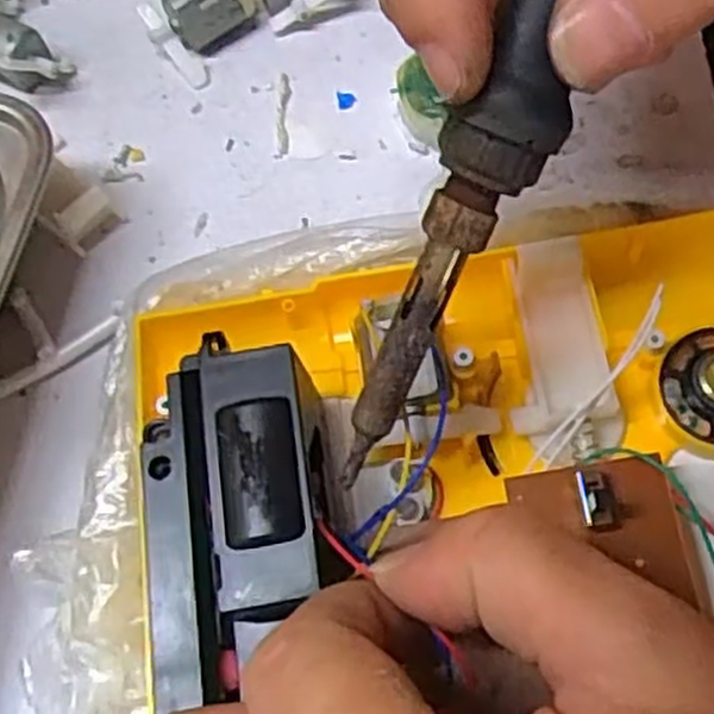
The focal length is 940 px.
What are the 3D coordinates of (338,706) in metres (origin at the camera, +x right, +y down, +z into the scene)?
(-0.002, 0.049, 0.136)

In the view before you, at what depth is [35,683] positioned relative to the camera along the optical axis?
227 millimetres

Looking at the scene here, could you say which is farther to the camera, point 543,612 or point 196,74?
point 196,74

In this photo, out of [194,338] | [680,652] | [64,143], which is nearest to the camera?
[680,652]

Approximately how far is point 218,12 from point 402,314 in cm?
16.5

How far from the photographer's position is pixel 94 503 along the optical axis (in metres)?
0.224

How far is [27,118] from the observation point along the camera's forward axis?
0.824 ft

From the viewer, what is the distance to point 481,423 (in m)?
0.216

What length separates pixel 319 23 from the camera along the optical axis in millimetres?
309

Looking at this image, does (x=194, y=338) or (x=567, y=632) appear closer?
(x=567, y=632)

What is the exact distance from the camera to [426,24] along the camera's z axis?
0.485ft

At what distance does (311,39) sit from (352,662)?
0.729 ft

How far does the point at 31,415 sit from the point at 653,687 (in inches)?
7.25

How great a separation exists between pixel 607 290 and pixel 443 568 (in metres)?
0.100

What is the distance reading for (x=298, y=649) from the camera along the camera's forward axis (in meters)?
0.146

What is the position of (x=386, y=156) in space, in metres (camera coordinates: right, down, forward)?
(0.009, -0.062, 0.290)

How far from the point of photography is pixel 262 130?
11.61 inches

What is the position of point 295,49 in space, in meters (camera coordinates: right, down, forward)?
(-0.020, -0.101, 0.306)

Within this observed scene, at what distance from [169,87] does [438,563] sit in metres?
0.199

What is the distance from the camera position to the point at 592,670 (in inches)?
5.68

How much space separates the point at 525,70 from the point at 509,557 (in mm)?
82

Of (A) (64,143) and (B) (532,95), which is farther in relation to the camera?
(A) (64,143)

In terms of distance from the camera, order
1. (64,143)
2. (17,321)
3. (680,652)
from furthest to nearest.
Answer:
(64,143)
(17,321)
(680,652)
